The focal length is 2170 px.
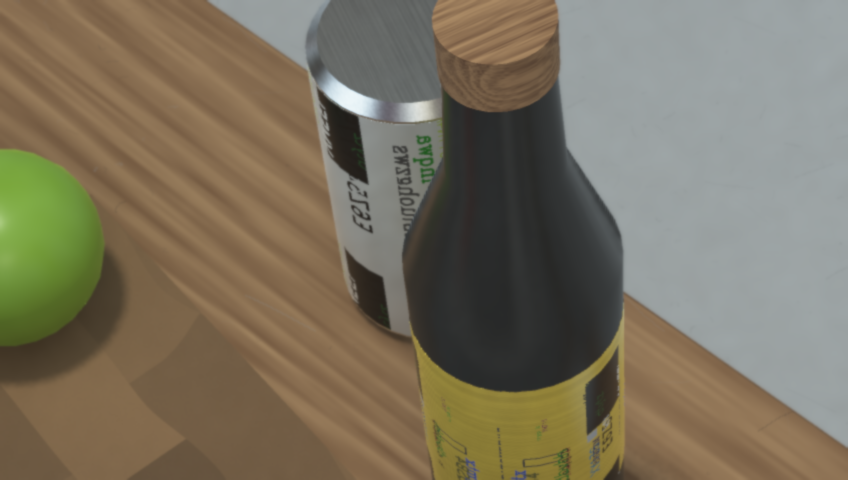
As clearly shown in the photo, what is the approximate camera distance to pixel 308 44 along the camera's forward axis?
0.67 meters

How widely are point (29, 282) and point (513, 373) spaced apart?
201 millimetres

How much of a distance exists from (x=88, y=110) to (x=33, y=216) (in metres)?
0.11

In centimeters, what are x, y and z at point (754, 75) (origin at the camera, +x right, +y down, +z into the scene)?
(26.4, -13.2, 173.8)

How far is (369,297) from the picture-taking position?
0.73 m

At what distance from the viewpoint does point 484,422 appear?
603 millimetres

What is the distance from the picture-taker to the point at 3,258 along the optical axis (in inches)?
27.77

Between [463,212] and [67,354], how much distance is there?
240 millimetres

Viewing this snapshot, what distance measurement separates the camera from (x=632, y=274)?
5.341ft

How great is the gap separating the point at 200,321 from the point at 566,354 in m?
0.21

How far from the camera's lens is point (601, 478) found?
2.109ft

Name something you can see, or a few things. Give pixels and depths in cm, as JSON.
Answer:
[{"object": "bottle", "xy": [513, 265], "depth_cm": 55.6}]

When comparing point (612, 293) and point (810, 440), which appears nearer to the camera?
point (612, 293)

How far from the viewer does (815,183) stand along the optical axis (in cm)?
166.7

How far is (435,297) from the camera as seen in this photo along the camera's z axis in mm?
573

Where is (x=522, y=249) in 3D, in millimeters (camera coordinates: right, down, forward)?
(25, 2, 554)

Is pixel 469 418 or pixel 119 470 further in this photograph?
pixel 119 470
